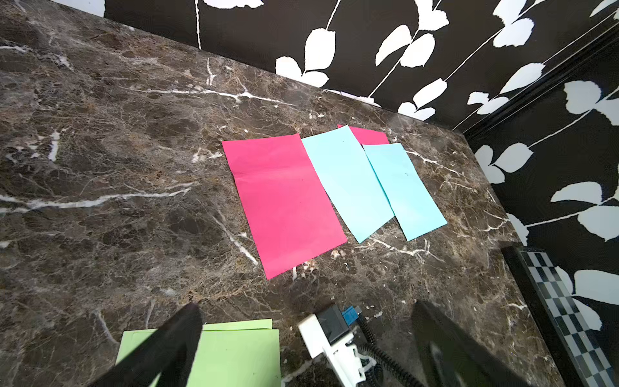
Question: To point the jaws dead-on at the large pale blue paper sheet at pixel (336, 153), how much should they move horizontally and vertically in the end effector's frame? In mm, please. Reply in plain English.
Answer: To center the large pale blue paper sheet at pixel (336, 153) on the tool axis, the gripper moves 67 millimetres to the right and 55 millimetres down.

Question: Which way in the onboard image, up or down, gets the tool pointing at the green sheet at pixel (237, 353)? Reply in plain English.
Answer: To point right at the green sheet at pixel (237, 353), the image-frame shift for the gripper is down.

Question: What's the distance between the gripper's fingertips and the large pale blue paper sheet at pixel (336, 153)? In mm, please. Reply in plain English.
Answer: The large pale blue paper sheet at pixel (336, 153) is located 376 millimetres from the end effector's fingertips.

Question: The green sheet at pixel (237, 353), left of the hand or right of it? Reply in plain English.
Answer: The green sheet at pixel (237, 353) lies to the gripper's left.

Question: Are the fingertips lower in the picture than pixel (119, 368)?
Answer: No.

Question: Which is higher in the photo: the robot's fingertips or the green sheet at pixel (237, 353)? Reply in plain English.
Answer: The robot's fingertips are higher in the photo.

